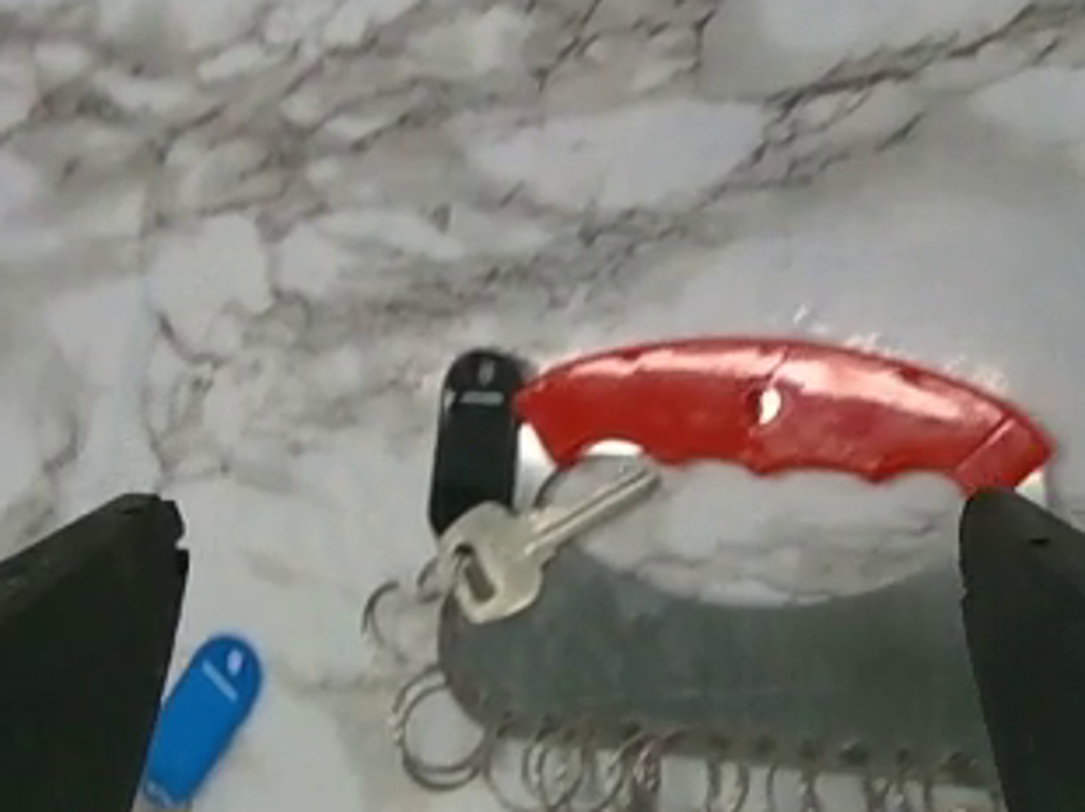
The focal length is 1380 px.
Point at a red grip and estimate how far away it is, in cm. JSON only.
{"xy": [768, 404], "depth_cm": 29.7}
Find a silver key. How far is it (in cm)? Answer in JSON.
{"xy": [495, 551], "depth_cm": 32.2}
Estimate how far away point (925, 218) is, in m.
0.289
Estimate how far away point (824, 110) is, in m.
0.302
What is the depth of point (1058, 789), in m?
0.115
